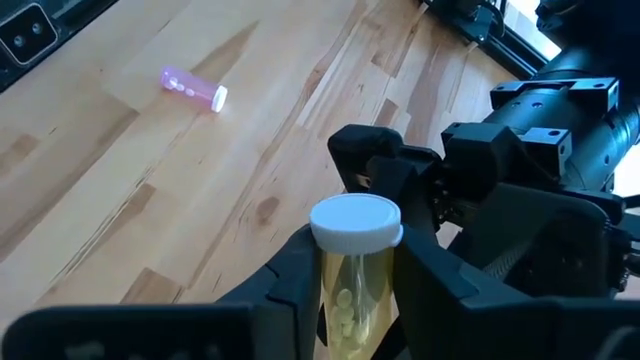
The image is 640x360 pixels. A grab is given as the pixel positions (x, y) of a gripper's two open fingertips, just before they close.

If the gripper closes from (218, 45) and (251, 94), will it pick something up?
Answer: No

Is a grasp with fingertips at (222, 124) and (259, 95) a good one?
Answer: No

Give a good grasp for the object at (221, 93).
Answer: [[193, 112], [236, 86]]

